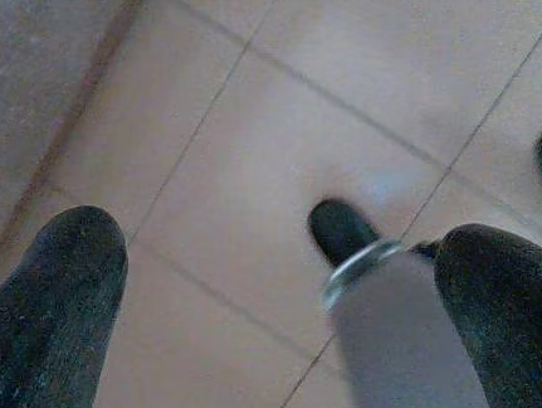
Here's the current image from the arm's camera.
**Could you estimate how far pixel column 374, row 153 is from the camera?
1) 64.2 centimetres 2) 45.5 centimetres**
1

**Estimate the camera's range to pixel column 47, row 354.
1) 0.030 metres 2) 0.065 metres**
2

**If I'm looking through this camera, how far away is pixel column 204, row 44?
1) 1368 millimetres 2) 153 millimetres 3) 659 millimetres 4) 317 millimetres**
3

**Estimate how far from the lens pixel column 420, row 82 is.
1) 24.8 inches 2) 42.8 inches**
1

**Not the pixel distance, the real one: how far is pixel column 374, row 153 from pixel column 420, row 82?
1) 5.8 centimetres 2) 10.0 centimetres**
2

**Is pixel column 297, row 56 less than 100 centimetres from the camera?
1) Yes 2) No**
1

